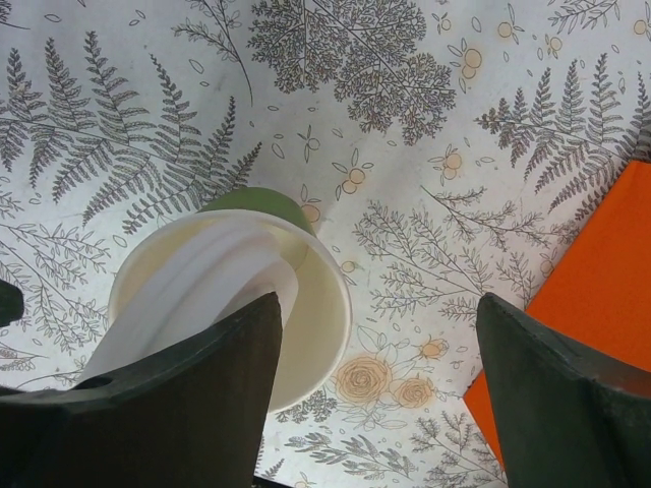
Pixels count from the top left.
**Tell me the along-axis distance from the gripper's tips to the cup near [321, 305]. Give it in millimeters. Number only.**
16

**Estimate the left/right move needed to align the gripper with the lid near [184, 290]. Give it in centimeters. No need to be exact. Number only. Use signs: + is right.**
-6

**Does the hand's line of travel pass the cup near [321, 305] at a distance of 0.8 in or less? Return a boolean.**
false

